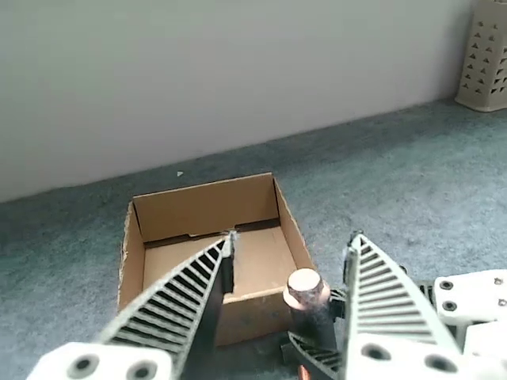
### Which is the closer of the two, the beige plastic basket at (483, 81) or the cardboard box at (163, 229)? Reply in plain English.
Out of the beige plastic basket at (483, 81) and the cardboard box at (163, 229), closest to the camera is the cardboard box.

